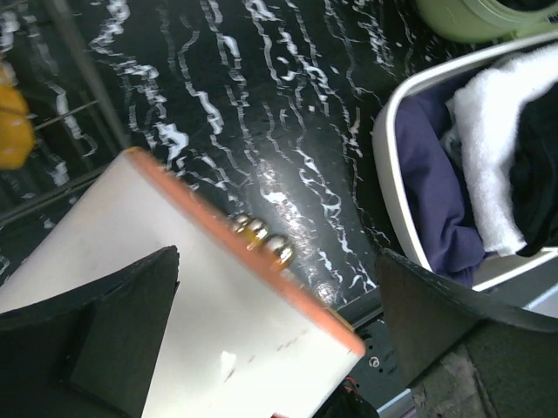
Please compute the straight-line distance between the spot at pixel [527, 141] and the spot at pixel [419, 198]. Report lengths in centimetres. Leave out the unit.
Answer: 13.6
Depth reading at the spot at pixel [56, 33]? Report lengths in centimetres. Leave out the unit.
Answer: 35.3
what depth is the spot at pixel [353, 107] at
Report lengths in centimetres. Leave out the unit.
Answer: 44.6
